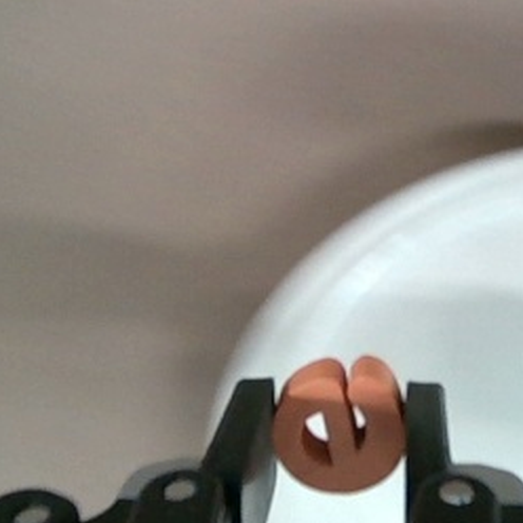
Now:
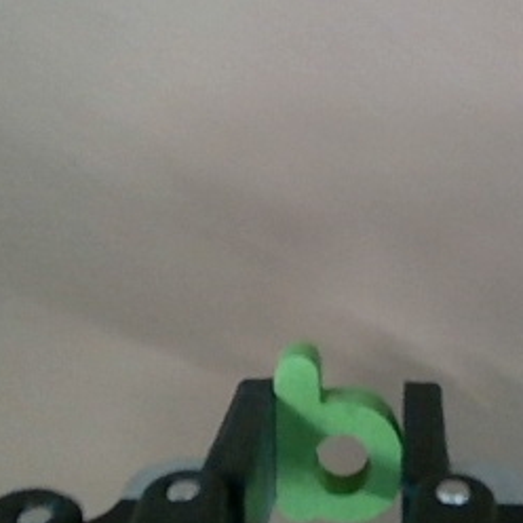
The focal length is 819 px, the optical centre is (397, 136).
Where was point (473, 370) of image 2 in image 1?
out of view
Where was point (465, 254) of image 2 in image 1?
out of view
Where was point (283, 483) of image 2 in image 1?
moved
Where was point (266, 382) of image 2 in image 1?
on the gripper
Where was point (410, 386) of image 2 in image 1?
on the gripper
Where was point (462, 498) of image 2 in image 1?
on the gripper
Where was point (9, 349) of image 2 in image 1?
out of view
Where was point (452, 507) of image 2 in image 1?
on the gripper
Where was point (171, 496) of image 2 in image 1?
on the gripper
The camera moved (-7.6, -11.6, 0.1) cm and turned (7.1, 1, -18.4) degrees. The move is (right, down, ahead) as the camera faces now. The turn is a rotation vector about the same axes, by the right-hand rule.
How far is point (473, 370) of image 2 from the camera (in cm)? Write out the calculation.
In image 1: out of view, so can't triangulate
Depth by eye: about 20.1 cm
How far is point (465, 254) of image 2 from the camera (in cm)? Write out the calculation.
In image 1: out of view, so can't triangulate
Depth by eye: about 19.6 cm
